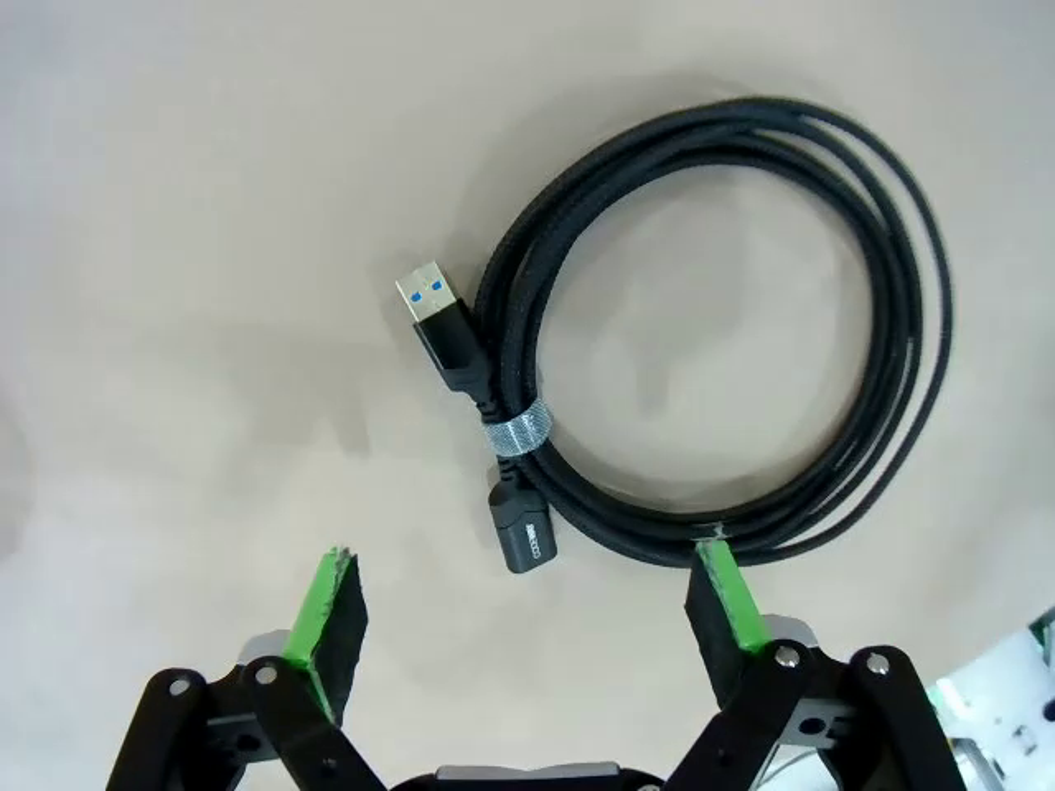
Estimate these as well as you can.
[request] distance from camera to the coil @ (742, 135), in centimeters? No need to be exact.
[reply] 14 centimeters
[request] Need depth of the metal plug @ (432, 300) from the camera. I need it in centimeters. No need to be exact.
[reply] 15 centimeters
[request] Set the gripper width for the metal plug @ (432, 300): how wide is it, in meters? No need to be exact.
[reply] 0.01 meters
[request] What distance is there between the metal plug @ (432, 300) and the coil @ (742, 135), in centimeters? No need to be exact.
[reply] 9 centimeters
